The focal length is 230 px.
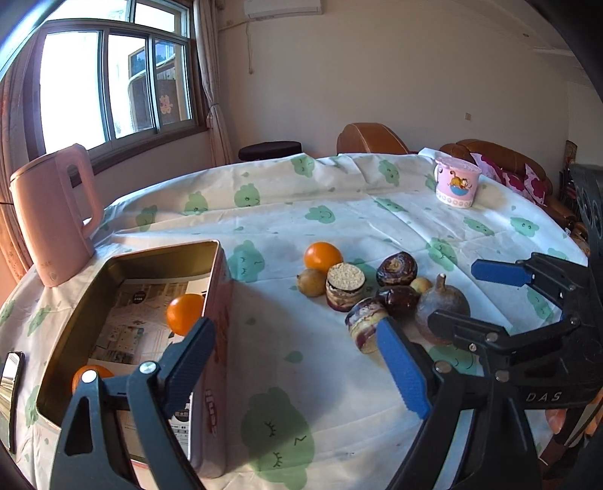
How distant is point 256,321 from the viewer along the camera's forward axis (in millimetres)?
188

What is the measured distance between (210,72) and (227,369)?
2402mm

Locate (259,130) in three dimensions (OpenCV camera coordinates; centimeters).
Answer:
(-38.8, -137.8, 220.3)

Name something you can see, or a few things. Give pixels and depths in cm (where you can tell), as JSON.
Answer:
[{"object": "cut round chunk", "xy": [345, 288], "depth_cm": 17.7}, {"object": "pink tin", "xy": [162, 251], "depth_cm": 21.2}, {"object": "pink kettle", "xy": [53, 215]}]

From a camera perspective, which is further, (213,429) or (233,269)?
(233,269)

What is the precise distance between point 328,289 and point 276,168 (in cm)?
29.0

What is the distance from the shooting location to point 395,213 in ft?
1.093

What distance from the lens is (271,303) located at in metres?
0.203

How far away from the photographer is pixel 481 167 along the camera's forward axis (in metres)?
1.546

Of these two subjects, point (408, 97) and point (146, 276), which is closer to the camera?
point (146, 276)

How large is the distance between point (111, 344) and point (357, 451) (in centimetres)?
22.6

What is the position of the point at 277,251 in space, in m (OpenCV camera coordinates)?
(-0.020, -0.008, 0.266)

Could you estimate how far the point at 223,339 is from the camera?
0.530ft

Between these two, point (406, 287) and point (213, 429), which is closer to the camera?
point (213, 429)

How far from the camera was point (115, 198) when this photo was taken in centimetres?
98.6

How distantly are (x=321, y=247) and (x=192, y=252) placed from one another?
0.129m

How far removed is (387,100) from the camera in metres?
1.855

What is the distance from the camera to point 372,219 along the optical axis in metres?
0.318
